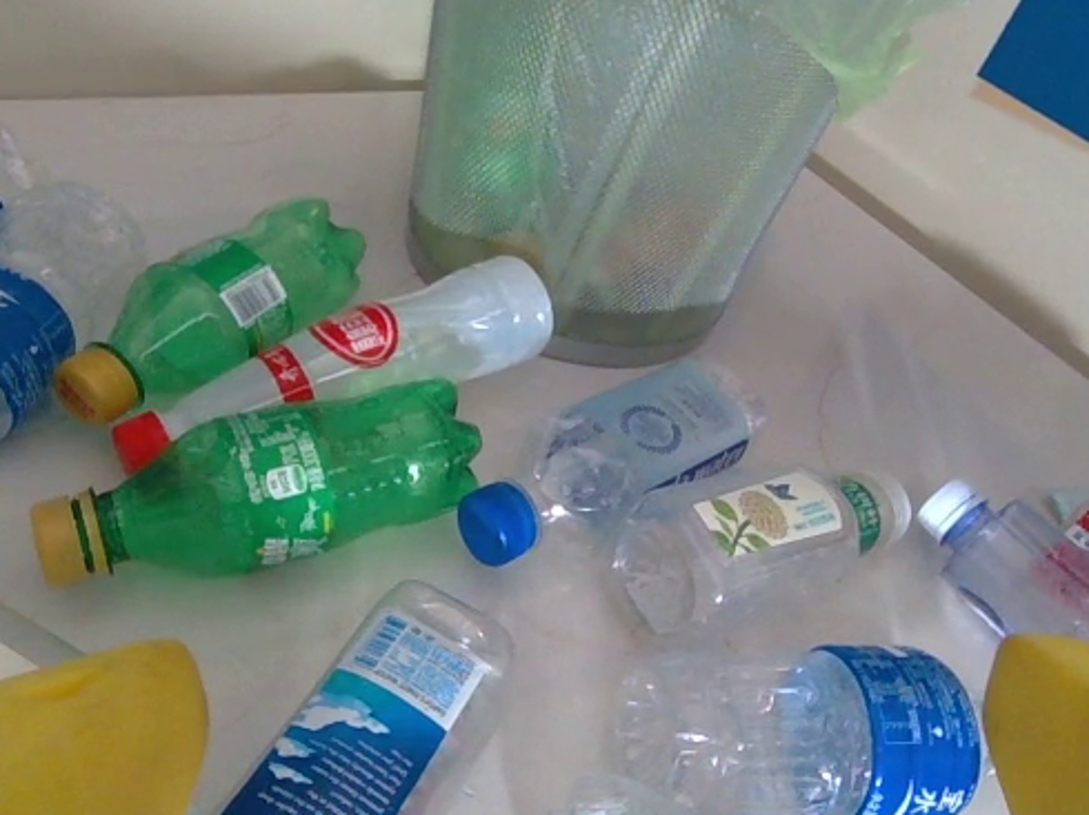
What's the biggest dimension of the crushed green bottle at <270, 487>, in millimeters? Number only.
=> 161
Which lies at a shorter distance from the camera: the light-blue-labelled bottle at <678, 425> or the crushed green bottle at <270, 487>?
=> crushed green bottle
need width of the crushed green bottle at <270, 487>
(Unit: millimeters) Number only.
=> 56
